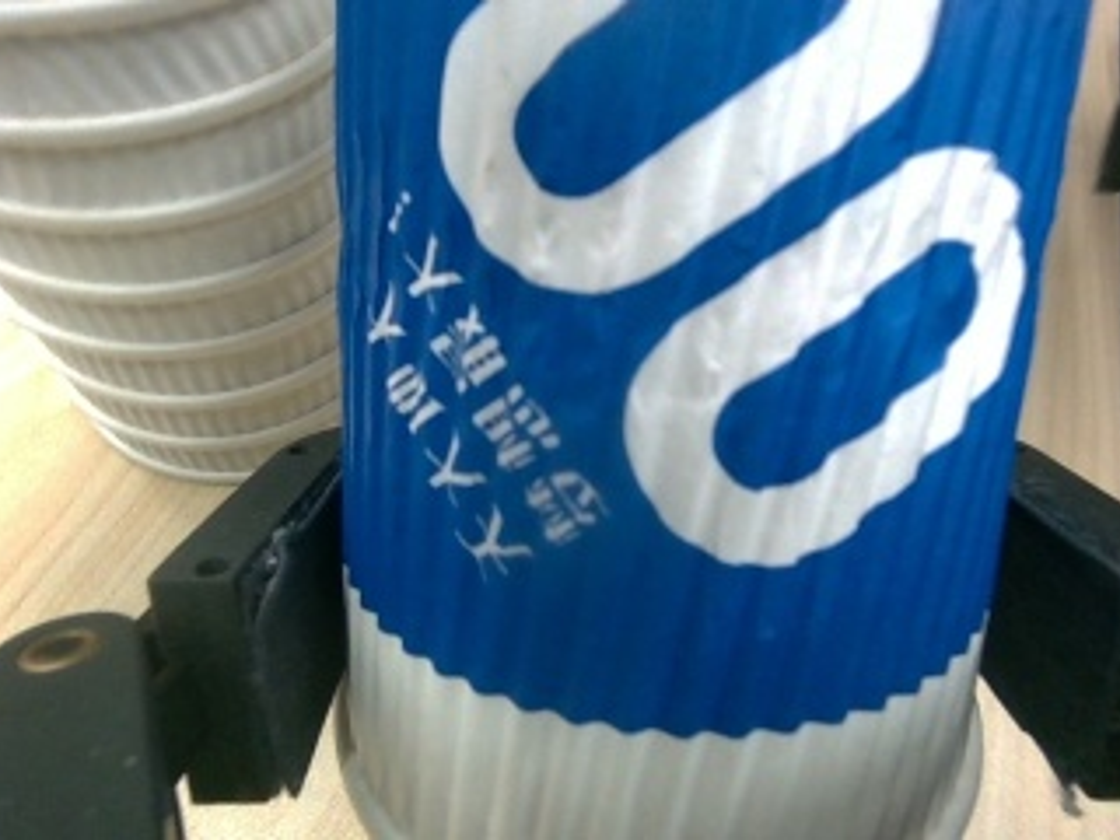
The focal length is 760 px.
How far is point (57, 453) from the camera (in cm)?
17.0
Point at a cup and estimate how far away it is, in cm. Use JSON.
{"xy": [701, 204], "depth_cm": 4.8}
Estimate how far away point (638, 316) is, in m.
0.050
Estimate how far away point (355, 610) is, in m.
0.071
